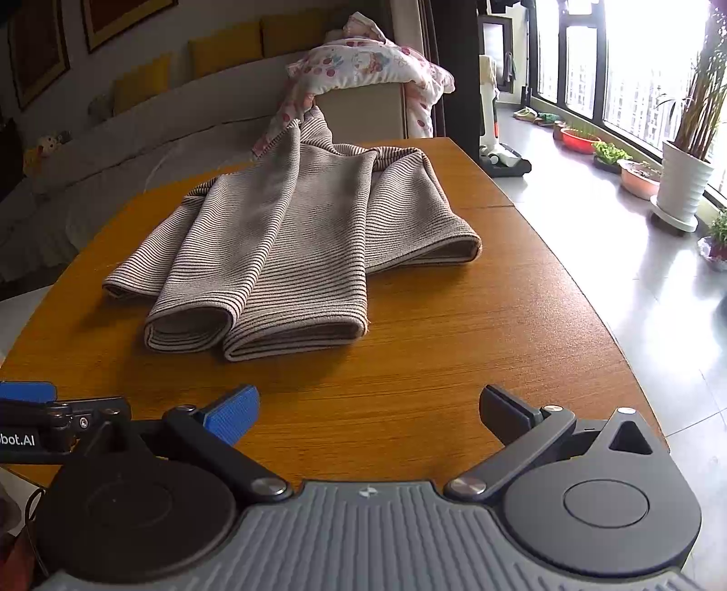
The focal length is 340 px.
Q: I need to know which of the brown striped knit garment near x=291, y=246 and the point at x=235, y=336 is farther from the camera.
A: Looks like the brown striped knit garment near x=291, y=246.
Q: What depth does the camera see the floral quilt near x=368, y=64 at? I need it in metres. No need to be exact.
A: The floral quilt near x=368, y=64 sits about 0.68 m away.
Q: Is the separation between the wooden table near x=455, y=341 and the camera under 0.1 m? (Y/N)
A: N.
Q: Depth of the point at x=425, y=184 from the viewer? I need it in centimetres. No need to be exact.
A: About 33 cm.
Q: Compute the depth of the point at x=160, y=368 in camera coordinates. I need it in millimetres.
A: Somewhere near 200 mm.
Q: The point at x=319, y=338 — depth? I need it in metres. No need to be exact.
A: Looks like 0.20 m.
